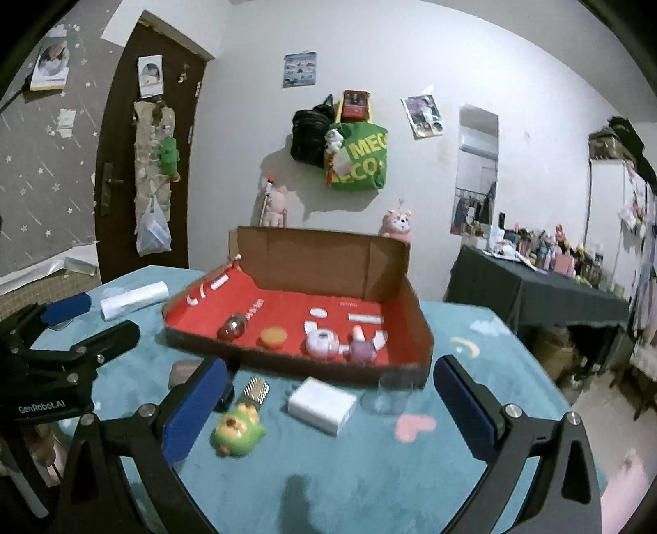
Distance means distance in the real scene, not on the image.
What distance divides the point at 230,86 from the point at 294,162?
784 millimetres

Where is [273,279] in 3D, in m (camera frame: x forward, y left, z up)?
(0.536, 0.121, 0.012)

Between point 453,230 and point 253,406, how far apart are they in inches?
59.44

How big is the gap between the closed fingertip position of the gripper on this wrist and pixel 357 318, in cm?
33.2

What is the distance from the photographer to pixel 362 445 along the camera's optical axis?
0.677ft

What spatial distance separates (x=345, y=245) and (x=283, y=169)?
112.9 cm

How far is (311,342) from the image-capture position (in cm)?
33.0

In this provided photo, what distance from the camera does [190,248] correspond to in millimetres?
1631

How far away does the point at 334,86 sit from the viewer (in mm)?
1177

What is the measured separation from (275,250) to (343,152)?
90.9cm

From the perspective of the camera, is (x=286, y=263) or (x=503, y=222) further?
(x=503, y=222)

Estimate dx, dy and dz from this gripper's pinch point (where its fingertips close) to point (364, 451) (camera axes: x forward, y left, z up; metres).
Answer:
(0.069, -0.033, -0.120)

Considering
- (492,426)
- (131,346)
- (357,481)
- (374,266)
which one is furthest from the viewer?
(374,266)

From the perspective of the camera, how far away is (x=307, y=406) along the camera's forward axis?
0.739 feet

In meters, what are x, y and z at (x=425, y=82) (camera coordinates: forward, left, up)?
(1.096, -0.597, 1.252)

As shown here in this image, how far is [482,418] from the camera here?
0.203ft

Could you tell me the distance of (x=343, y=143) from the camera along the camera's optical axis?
1143 millimetres

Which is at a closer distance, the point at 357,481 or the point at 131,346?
the point at 131,346

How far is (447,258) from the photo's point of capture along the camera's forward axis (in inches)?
57.17

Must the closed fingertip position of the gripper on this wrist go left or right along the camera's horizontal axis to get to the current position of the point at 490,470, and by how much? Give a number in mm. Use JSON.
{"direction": "right", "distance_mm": 40}

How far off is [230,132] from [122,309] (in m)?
1.447

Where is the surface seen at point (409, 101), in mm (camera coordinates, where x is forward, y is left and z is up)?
(1160, -483, 1104)

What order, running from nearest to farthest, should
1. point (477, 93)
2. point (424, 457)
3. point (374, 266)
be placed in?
point (424, 457) < point (374, 266) < point (477, 93)

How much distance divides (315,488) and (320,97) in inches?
65.85

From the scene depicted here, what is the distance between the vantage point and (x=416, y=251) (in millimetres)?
1463

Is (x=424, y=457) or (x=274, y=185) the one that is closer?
(x=424, y=457)

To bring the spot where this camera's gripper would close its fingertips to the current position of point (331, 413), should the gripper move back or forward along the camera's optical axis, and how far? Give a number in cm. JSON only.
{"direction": "forward", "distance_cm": 8.9}
